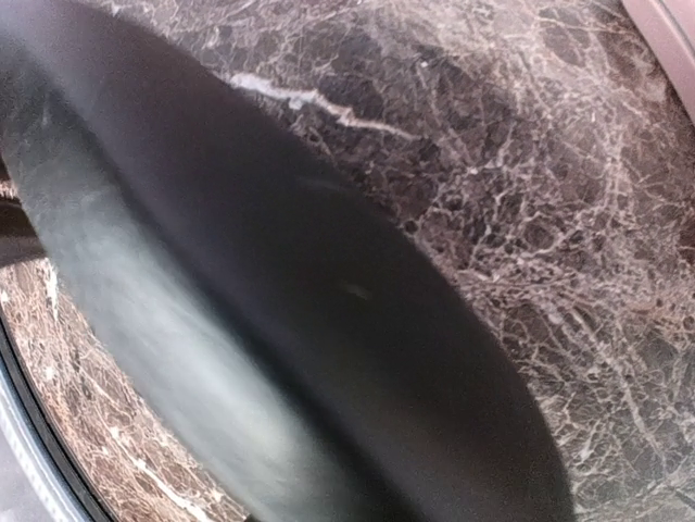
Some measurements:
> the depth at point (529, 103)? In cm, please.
Approx. 8.2 centimeters
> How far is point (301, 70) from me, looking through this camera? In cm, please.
Approx. 10.4 centimeters
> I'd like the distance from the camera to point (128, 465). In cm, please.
Approx. 14.5 centimeters
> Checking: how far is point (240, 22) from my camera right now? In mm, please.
Approx. 112 millimeters
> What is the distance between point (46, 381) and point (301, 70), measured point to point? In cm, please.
Approx. 22.3 centimeters
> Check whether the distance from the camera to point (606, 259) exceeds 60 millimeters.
Yep
